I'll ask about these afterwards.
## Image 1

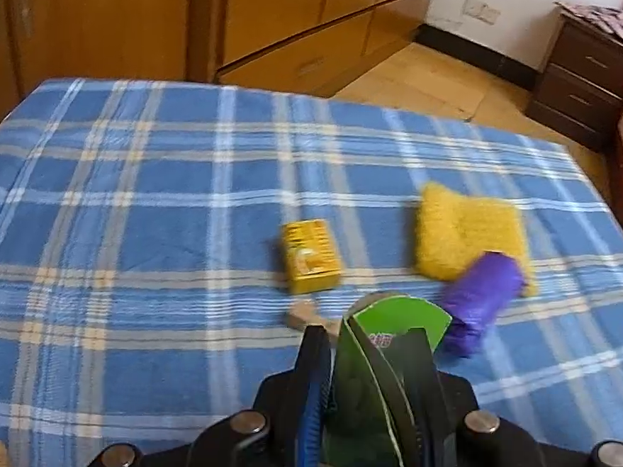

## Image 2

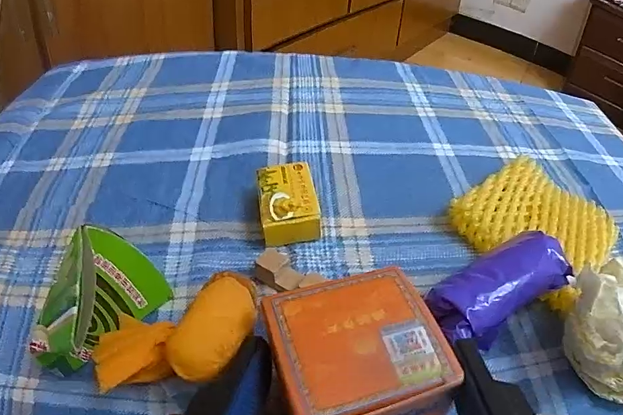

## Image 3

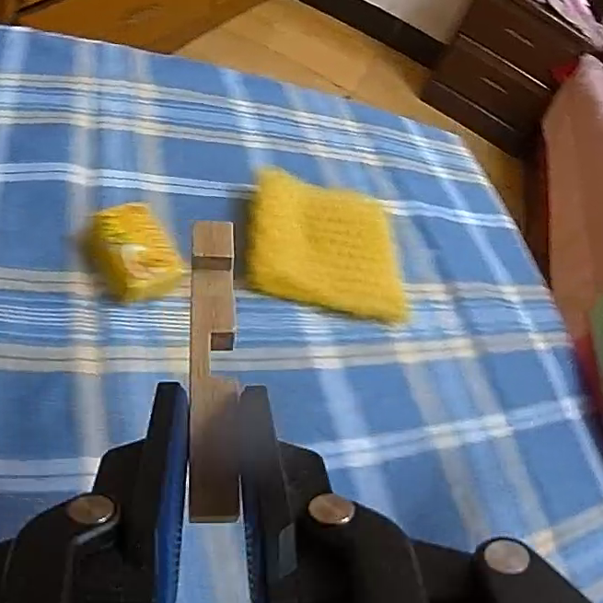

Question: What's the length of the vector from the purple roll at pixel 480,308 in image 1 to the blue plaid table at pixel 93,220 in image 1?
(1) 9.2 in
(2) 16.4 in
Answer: (1) 9.2 in

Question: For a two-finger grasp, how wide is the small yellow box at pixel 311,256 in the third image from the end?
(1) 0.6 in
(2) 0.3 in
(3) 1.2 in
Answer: (3) 1.2 in

